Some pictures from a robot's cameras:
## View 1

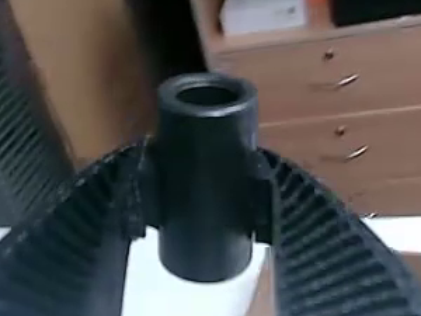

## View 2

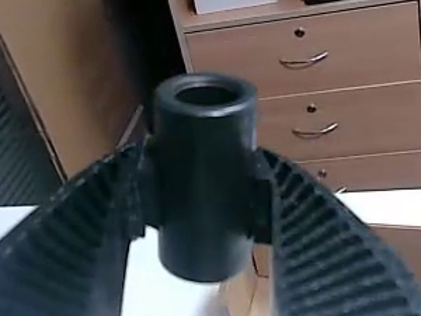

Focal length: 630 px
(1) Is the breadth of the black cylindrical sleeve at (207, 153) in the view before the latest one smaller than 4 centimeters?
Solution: yes
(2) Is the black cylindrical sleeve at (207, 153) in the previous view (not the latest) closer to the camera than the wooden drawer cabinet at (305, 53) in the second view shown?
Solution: yes
